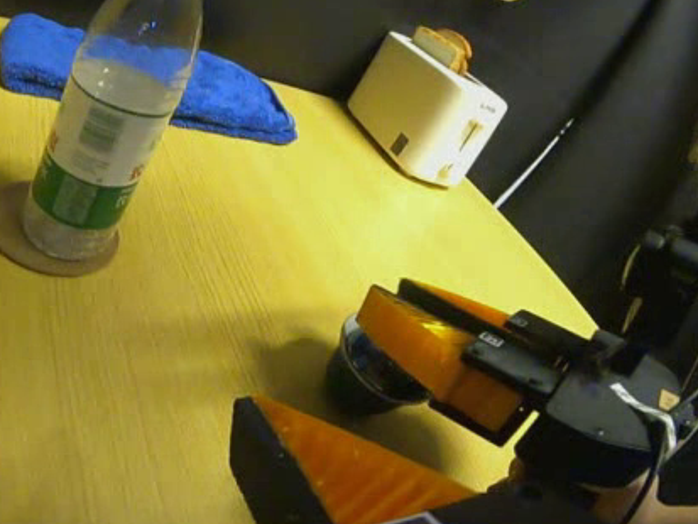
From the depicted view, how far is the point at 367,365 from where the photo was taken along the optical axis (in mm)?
332

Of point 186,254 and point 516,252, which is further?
point 516,252

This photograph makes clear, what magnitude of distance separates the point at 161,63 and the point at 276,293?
232mm

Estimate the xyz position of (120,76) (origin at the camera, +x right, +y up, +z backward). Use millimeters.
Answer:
(-107, 102, -229)

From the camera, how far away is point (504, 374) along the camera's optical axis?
0.839 feet

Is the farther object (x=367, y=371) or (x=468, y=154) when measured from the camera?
(x=468, y=154)

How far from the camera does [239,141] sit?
54.3 cm

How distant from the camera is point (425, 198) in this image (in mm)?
703

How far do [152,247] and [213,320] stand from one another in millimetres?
76

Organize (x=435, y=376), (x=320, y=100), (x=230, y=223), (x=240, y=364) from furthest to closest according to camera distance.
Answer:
(x=320, y=100) → (x=230, y=223) → (x=240, y=364) → (x=435, y=376)

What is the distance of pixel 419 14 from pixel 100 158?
1.795ft

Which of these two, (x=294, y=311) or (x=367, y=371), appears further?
(x=294, y=311)

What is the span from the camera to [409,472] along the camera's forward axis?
0.401 ft

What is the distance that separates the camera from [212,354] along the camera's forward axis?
1.116 feet

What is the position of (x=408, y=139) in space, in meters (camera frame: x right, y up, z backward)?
(0.084, 0.174, -0.699)

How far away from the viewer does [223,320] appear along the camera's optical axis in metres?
0.366

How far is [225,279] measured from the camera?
15.58 inches

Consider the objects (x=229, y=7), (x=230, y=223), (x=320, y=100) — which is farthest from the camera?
(x=320, y=100)

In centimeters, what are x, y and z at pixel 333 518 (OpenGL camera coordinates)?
(0.3, -5.9, -10.2)

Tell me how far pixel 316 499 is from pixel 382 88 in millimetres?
689

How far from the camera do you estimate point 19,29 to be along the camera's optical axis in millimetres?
420

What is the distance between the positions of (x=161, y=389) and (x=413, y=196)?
46.2 cm

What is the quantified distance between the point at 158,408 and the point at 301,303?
0.535 feet
